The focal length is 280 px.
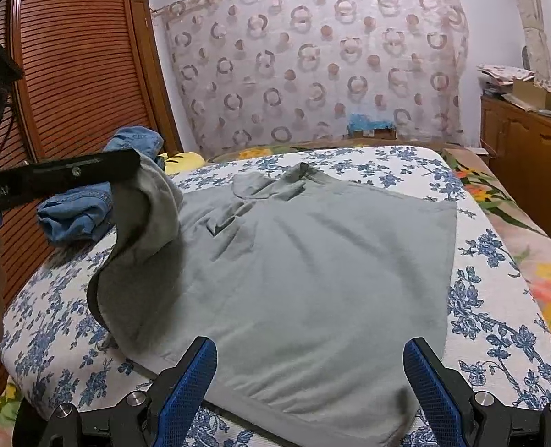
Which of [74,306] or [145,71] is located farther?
[145,71]

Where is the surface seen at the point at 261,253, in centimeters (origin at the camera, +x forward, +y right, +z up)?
(25.8, -1.3, -2.7)

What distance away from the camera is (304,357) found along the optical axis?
156 mm

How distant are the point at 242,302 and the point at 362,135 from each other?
73.71 inches

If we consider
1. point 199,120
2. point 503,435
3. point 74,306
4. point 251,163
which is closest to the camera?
point 503,435

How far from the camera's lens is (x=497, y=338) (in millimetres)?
127

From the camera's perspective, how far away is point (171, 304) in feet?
0.712

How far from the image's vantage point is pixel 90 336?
0.212m

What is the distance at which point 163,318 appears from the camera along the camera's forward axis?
0.207 meters

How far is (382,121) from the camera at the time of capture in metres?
1.896

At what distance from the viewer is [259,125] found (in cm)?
220.8

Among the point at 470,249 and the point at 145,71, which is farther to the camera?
the point at 145,71

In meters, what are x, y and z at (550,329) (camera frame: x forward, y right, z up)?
(0.303, 0.484, -0.164)

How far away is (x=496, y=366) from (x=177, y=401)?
0.163 metres

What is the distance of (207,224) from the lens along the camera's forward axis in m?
0.321

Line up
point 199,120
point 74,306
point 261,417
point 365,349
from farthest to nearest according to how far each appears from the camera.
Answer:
point 199,120, point 74,306, point 365,349, point 261,417

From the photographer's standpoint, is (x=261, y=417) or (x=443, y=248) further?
(x=443, y=248)

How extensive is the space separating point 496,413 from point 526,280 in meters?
0.589

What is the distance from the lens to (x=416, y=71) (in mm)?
1661

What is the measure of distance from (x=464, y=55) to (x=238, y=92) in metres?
1.719

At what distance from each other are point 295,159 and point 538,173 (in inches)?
56.76

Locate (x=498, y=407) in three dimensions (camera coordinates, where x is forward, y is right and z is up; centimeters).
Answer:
(5.1, 6.4, -5.1)

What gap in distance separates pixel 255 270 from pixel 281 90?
6.790 ft
